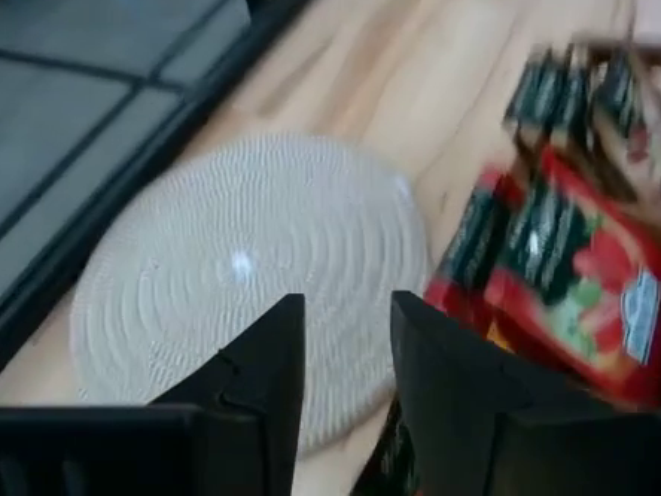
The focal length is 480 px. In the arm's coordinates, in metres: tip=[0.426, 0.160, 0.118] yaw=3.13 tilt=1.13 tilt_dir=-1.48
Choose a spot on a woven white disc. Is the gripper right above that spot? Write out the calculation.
Woven white disc: pixel (282, 218)
Where the gripper would land: (391, 467)
Gap right in the picture ≈ -0.045 m
Gap up in the picture ≈ 0.131 m
Picture right, in the arm's axes = (cos(yaw), sin(yaw)) = (cos(3.13), sin(3.13)) = (-1.000, 0.012)
Picture up, in the arm's axes = (-sin(yaw), cos(yaw)) = (-0.012, -1.000)
Move = gap right · picture right + gap up · picture up = -0.045 · (-1.000, 0.012) + 0.131 · (-0.012, -1.000) = (0.043, -0.132) m
Goal = tip + move = (0.426, 0.160) + (0.043, -0.132) = (0.469, 0.028) m
Length of the move = √(0.043² + (-0.132)²) = 0.139 m
Lined up (within 0.02 m)? 0.139 ≥ 0.02, so no
